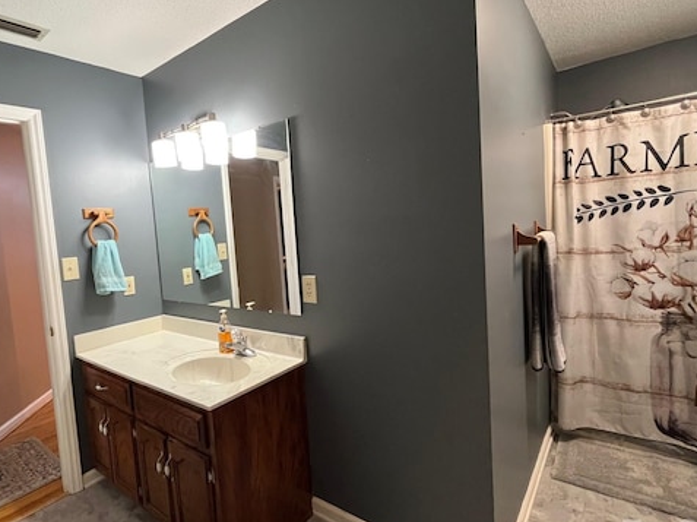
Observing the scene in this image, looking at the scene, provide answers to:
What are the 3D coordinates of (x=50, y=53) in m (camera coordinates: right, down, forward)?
(-1.60, -1.11, 1.85)

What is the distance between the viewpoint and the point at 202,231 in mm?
2059

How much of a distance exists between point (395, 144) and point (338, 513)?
1.62 metres

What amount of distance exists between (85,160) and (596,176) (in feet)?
9.72

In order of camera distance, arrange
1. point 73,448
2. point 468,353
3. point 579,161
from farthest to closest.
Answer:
point 579,161, point 73,448, point 468,353

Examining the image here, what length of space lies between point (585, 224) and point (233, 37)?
2.25m

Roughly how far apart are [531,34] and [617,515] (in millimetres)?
2314

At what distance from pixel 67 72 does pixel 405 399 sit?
2394mm

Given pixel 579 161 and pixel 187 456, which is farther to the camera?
pixel 579 161

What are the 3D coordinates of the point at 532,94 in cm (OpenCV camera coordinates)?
(91, -85, 205)

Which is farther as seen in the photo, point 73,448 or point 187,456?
point 73,448

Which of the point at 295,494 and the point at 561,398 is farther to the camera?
the point at 561,398

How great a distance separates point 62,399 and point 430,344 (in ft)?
6.42

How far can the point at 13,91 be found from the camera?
1.72 m

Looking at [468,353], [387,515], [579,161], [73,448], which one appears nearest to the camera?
[468,353]

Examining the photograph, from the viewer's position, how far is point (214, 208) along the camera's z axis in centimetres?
198

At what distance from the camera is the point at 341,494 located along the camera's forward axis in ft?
5.73

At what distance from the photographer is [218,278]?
2.03 m

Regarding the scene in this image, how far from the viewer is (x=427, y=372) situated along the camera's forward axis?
1453 mm

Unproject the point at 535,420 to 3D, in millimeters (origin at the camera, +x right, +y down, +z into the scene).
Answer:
(965, 840, 2164)

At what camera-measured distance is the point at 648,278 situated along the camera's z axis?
7.81 ft

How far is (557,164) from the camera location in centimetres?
249

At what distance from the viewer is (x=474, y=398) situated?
1376mm
